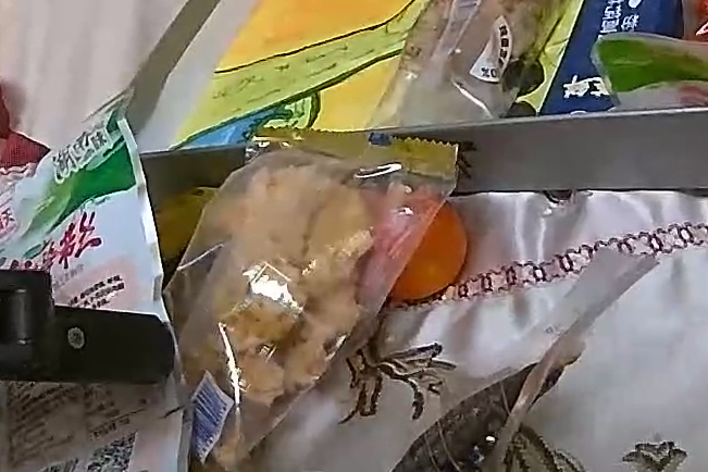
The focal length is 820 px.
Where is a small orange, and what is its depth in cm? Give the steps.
Location: (437, 262)
Edges: (412, 303), (460, 221)
Span in the image = sqrt((460 - 412)**2 + (303 - 221)**2) = 95 px
Real span ~ 2.8 cm
Distance = focal length * real span / span in the image = 820 * 2.8 / 95 = 24.2 cm
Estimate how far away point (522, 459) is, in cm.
17.9
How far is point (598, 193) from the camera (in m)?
0.23
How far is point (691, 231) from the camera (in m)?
0.21
